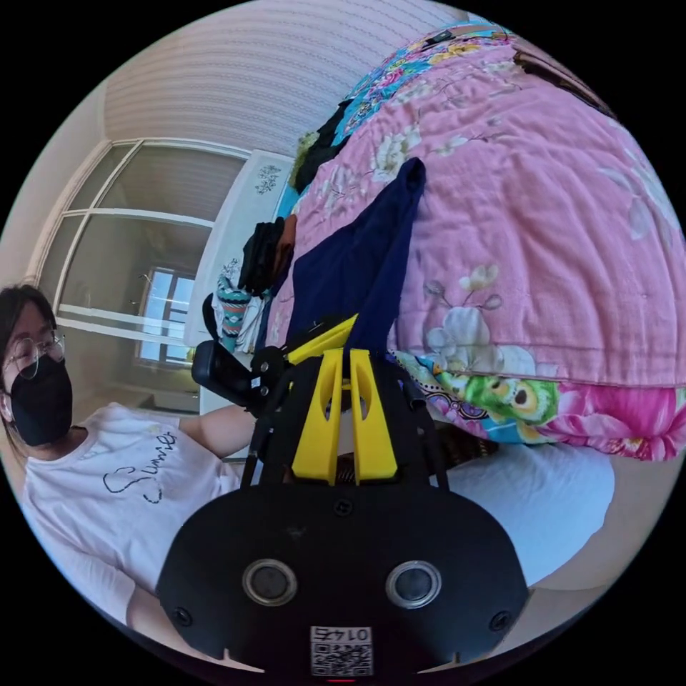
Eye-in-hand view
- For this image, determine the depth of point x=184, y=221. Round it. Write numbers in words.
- Forty-three inches.
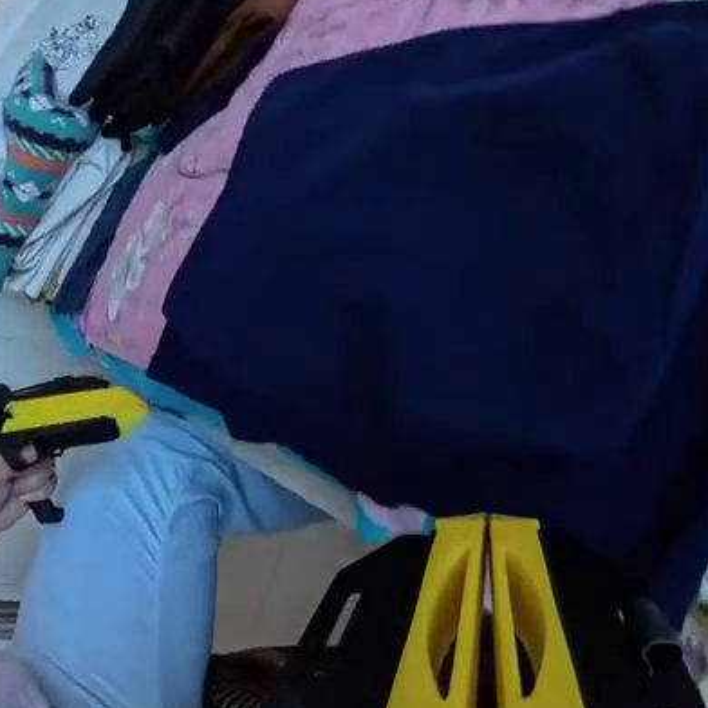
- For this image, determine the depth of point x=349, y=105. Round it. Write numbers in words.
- Fifteen inches.
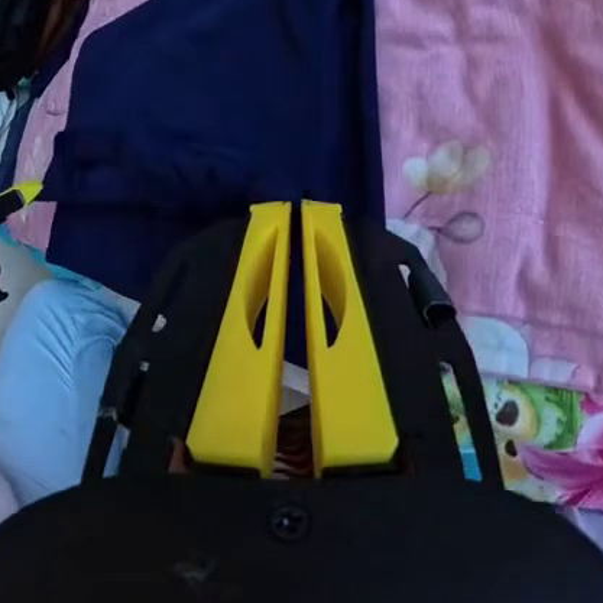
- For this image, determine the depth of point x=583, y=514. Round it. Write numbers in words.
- Seven inches.
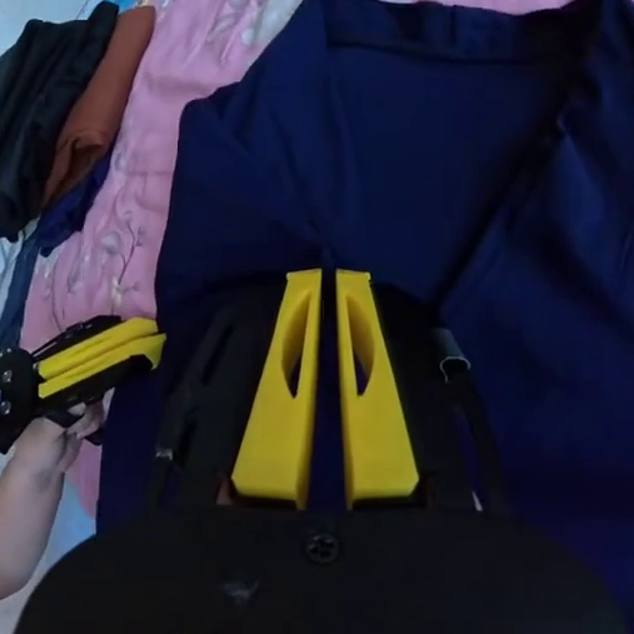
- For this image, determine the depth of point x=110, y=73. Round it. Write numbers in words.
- Fourteen inches.
